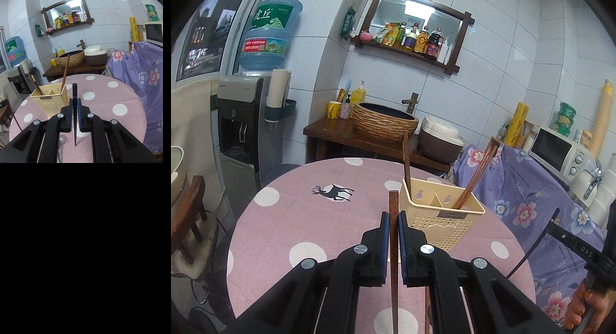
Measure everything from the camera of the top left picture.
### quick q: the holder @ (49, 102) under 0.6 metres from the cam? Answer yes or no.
yes

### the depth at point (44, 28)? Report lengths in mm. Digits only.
940

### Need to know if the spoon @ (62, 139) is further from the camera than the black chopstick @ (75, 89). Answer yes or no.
yes

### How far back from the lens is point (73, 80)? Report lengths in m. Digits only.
0.611

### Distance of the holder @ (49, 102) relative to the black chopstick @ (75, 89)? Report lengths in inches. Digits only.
7.3

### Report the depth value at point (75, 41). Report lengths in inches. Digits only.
42.6

